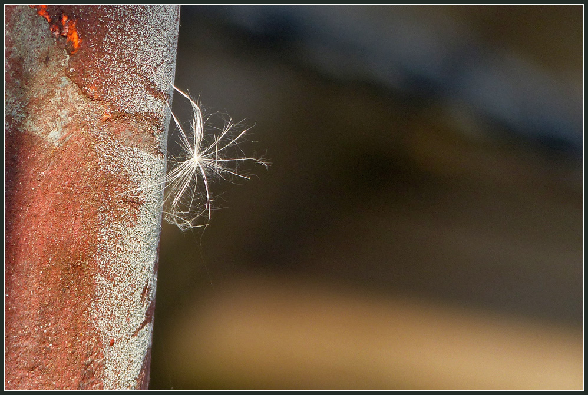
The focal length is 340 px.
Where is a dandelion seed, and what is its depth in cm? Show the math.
Position in the image: (198, 169)
Endpoints: (173, 223), (228, 119)
Size in pixels = √((228 − 173)² + (223 − 119)²) = 118 px
Real size ≈ 2.0 cm
Distance = focal length × real size / size in pixels = 340 × 2.0 / 118 = 5.8 cm
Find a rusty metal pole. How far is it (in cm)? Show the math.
Position in the image: (81, 185)
Endpoints: (72, 385), (93, 9)
Size in pixels = √((93 − 72)² + (385 − 9)²) = 377 px
Real size ≈ 5.1 cm
Distance = focal length × real size / size in pixels = 340 × 5.1 / 377 = 4.6 cm
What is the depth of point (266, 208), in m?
0.06
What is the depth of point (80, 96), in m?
0.05
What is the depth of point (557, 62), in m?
0.07
